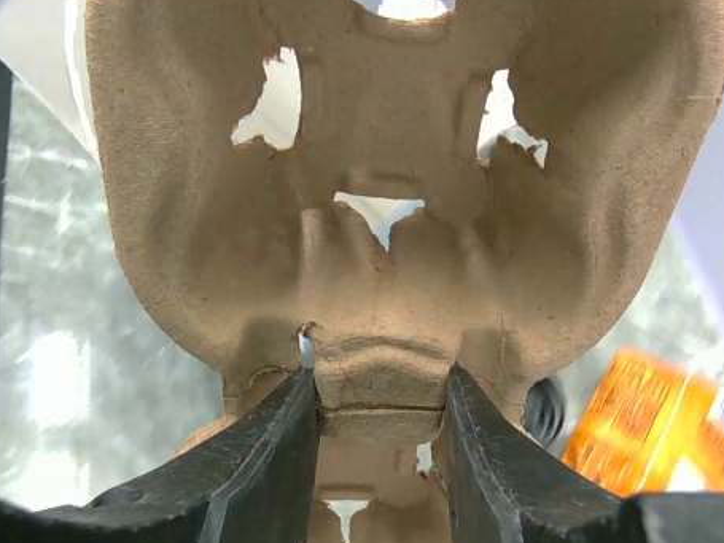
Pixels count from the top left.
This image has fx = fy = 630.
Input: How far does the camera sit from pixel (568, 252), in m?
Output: 0.127 m
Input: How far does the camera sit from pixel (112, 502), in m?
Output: 0.073 m
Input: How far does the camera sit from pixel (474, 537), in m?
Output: 0.081 m
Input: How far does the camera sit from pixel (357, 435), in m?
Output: 0.141 m
